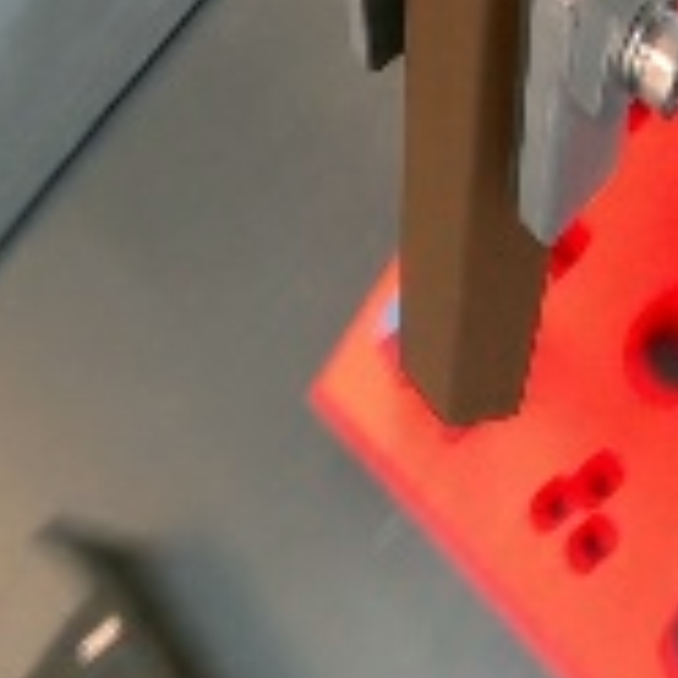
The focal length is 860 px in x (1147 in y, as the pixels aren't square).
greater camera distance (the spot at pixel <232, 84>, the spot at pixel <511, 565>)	The spot at pixel <232, 84>
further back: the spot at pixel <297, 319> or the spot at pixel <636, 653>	The spot at pixel <297, 319>
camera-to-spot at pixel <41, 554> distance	48.8 centimeters
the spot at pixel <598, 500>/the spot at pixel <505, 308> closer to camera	The spot at pixel <505, 308>
